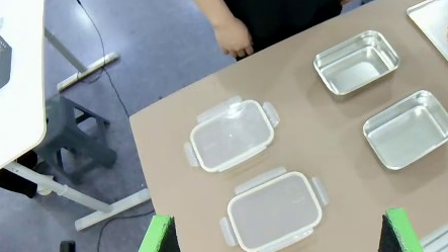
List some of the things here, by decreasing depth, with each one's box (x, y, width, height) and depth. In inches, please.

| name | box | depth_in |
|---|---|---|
| dark gray stool | [35, 96, 82, 87] | 63.5 |
| metal tray | [313, 30, 86, 66] | 35.4 |
| clear plastic lid | [185, 98, 93, 74] | 33.8 |

